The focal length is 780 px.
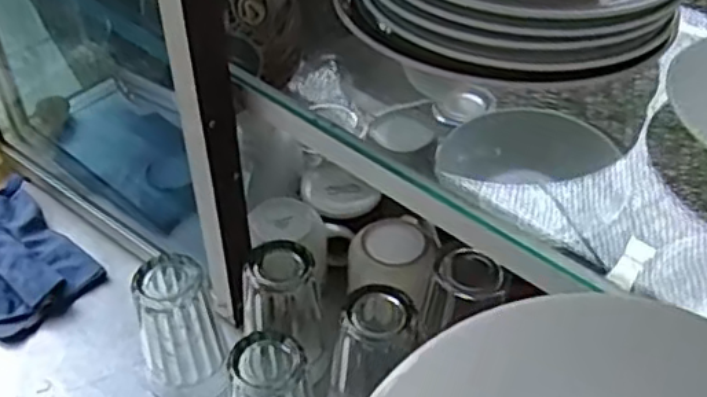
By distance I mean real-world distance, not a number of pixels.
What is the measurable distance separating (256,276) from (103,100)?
1.536ft

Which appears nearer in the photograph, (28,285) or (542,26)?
(542,26)

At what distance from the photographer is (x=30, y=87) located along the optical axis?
0.905 metres

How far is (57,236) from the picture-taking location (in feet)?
2.597

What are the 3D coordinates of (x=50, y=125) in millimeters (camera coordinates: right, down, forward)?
(-365, -88, 918)

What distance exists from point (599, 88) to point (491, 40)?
245mm

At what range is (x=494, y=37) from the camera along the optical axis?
59.5 centimetres

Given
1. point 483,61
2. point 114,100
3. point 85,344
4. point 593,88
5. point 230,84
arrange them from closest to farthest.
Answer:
point 230,84 < point 483,61 < point 85,344 < point 593,88 < point 114,100

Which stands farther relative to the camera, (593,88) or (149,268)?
(593,88)

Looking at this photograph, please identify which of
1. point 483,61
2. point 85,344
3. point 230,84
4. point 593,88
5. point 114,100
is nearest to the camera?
point 230,84

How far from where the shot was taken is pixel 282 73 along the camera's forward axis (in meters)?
0.898

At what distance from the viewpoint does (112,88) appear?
0.985m

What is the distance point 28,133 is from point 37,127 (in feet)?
0.052

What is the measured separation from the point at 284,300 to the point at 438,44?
0.760 ft

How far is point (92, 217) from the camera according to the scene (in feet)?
2.709

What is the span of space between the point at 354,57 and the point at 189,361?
0.484 metres

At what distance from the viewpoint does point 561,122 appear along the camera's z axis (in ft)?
2.440

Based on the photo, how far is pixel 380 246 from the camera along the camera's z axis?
2.324 feet

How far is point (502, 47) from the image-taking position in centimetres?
59.8

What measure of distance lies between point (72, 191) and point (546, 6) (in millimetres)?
538

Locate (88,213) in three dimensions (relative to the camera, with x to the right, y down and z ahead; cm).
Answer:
(-28.7, 1.6, 83.0)

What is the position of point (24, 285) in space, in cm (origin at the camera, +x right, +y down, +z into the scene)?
(-31.5, 8.3, 72.5)

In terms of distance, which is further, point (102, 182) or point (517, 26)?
point (102, 182)
